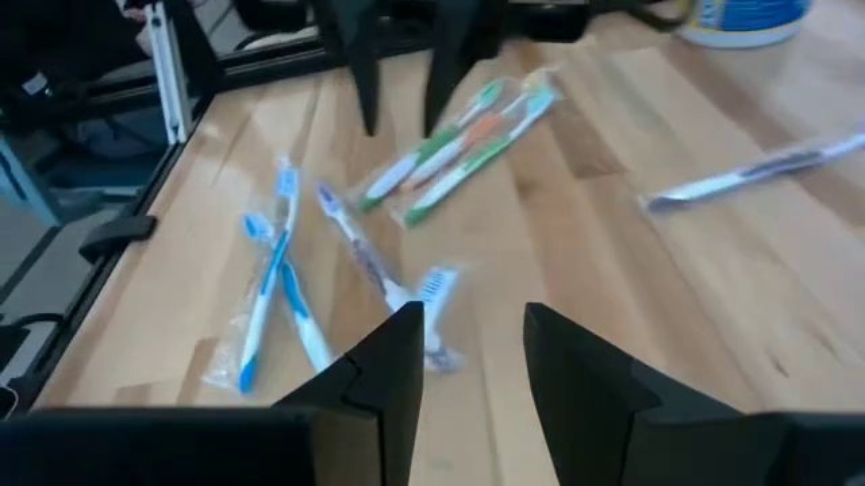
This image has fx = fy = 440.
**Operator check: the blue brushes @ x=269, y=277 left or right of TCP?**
left

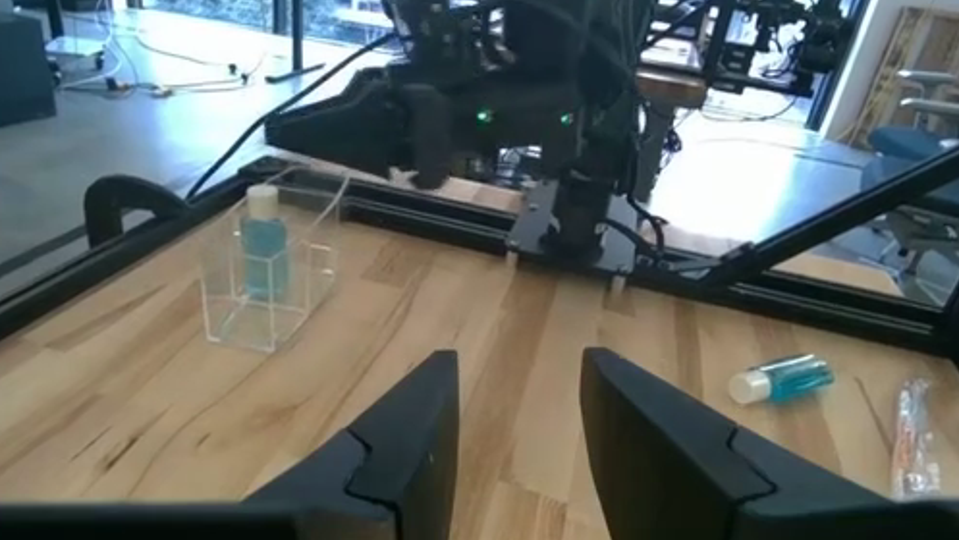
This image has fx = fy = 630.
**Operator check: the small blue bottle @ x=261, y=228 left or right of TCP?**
left

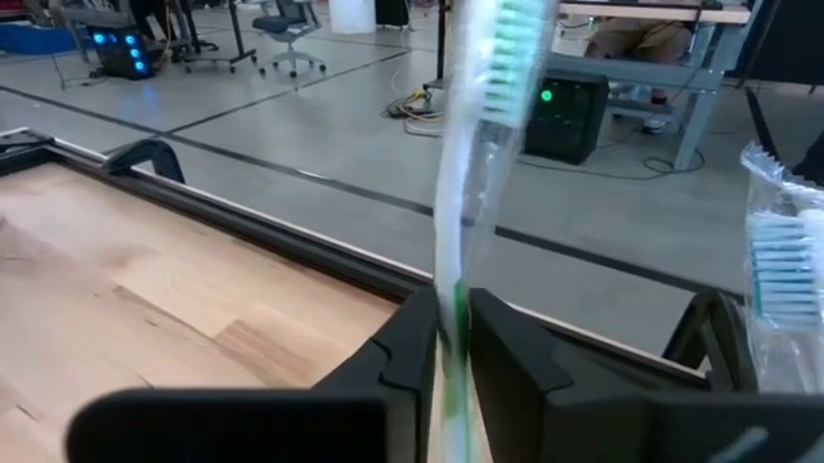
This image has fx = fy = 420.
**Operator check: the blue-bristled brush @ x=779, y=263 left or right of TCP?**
right

